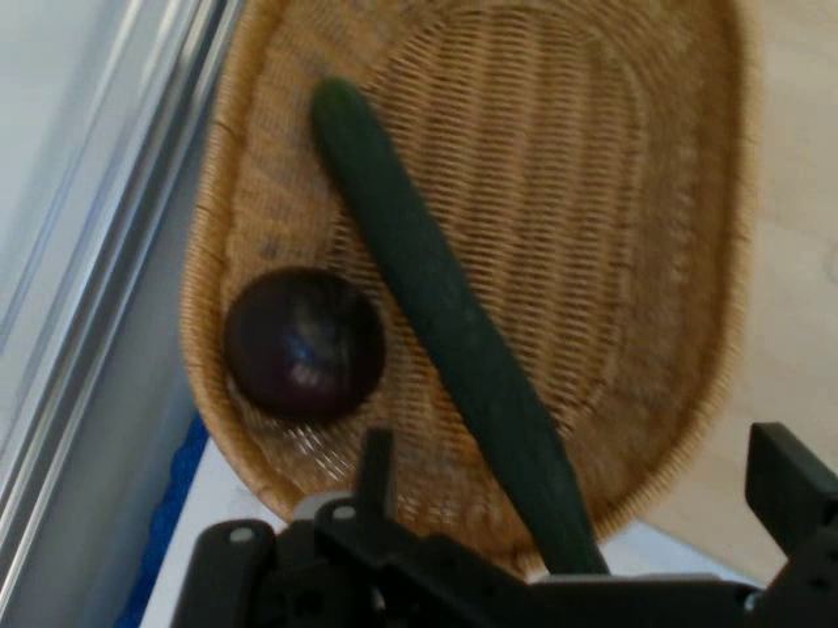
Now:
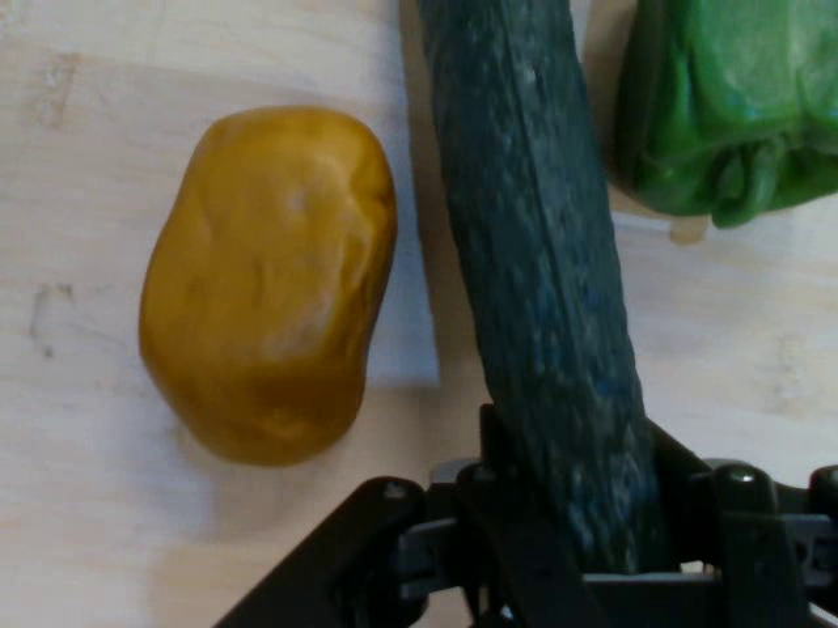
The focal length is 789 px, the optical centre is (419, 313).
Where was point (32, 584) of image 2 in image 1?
[814, 390]
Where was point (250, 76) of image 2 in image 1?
out of view
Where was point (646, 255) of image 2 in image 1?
out of view
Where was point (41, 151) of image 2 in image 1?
out of view
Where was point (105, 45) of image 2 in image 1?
out of view
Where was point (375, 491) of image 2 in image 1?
on the gripper
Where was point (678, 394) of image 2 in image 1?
out of view
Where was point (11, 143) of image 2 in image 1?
out of view
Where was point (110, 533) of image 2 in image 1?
out of view
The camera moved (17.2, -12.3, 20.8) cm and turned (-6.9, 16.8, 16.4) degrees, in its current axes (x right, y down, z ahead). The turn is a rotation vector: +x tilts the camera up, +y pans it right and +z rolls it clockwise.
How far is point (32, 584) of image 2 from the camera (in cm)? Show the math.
In image 1: (814, 390)
Lens distortion: small
With the camera's turn undone = (814, 390) rotated by (6.9, -16.8, -16.4) degrees = (550, 220)
Parallax in x = 550 - 32 = 518 px
Pixels from centre = 550 - 419 = 131 px
Depth = (focal length * move right - pixels from centre * move ahead) / parallax = (789 * 17.2 - 131 * 20.8) / 518 = (13570.8 - 2724.8) / 518 = 10846 / 518 = 20.9 cm
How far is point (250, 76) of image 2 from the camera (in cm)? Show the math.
In image 1: out of view, so can't triangulate
Depth by eye ~ 22.6 cm
